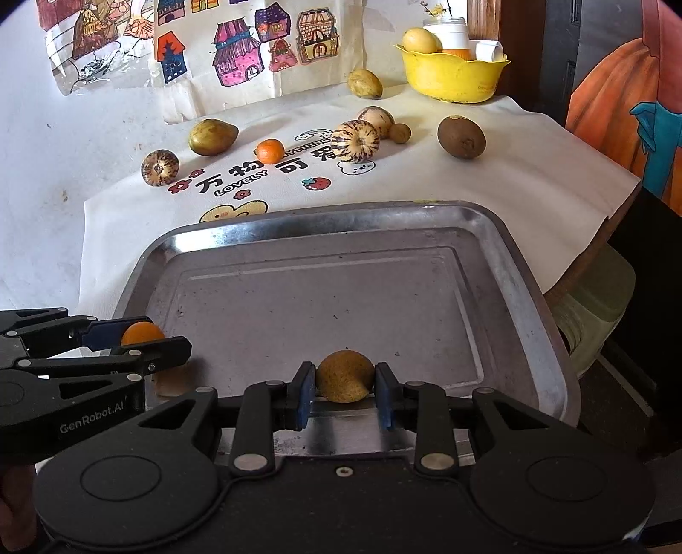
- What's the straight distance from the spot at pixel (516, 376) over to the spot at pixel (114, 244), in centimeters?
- Looks like 39.5 centimeters.
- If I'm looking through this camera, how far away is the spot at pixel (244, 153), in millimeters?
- 388 millimeters or so.
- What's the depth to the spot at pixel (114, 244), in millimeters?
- I'd say 289 millimeters.
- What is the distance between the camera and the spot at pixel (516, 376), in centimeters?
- 16.3 centimeters.
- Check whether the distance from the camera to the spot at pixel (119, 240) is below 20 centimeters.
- No.
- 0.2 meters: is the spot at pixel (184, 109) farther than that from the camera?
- Yes.
